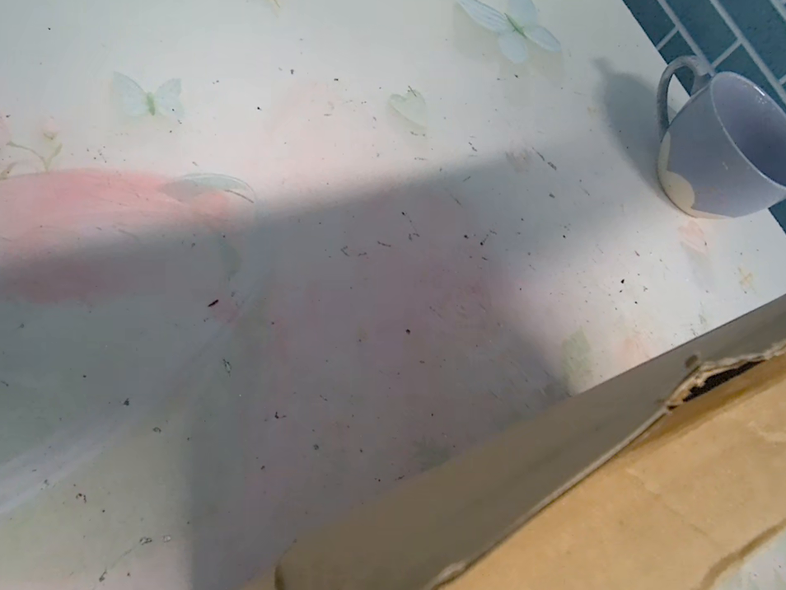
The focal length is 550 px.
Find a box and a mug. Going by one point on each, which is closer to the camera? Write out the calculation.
Box: at (653, 503), depth ≈ 15.1 cm
Mug: at (731, 160), depth ≈ 45.8 cm
Depths: 15.1 < 45.8
Answer: box
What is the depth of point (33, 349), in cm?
26.8
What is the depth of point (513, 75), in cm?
50.9
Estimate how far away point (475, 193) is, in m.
0.429
